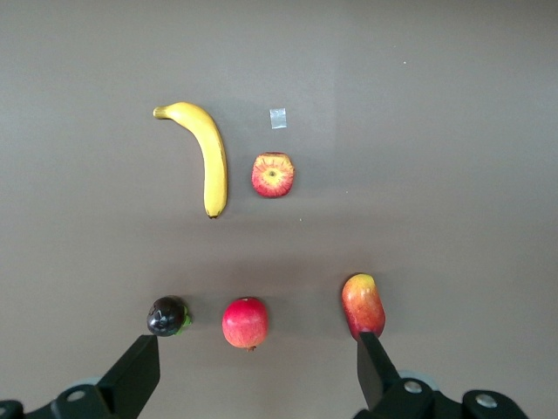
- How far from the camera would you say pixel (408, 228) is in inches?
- Its depth is about 22.5 inches.
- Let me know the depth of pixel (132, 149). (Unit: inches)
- Roughly 21.4 inches.
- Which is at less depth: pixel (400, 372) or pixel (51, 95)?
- Pixel (51, 95).
